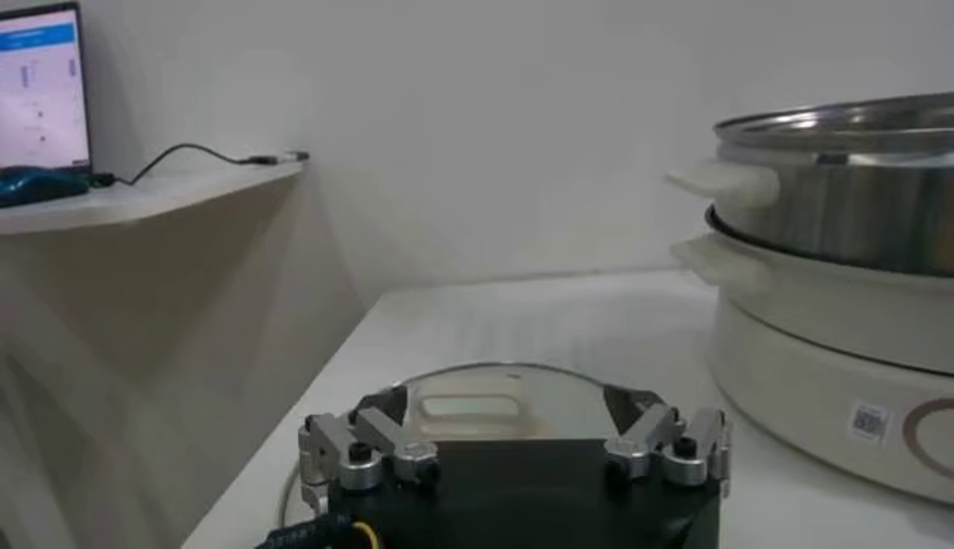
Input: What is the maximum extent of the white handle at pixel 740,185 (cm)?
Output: Measured end to end, the white handle at pixel 740,185 is approximately 7.7cm.
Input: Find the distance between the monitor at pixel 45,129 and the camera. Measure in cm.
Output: From the lens, the monitor at pixel 45,129 is about 69.6cm away.
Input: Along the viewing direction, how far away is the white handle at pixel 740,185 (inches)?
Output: The white handle at pixel 740,185 has a depth from the camera of 12.0in.
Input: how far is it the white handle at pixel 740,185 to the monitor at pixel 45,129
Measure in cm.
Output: The monitor at pixel 45,129 lies at a distance from the white handle at pixel 740,185 of about 89.4cm.
